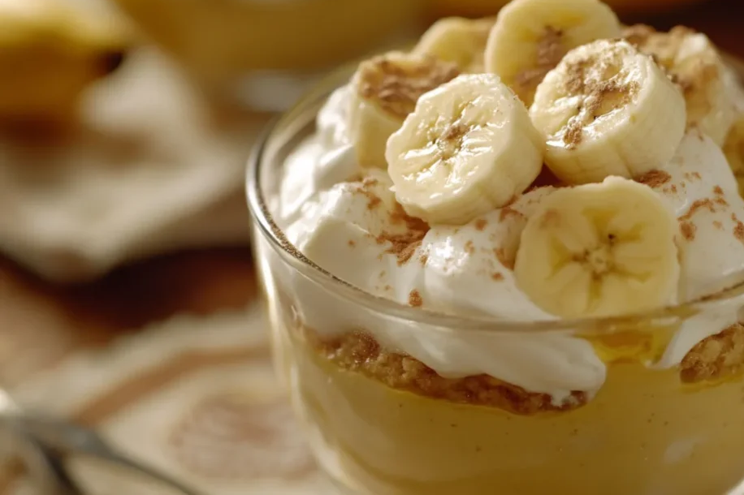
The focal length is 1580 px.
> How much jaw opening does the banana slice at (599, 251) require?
0.029 m.
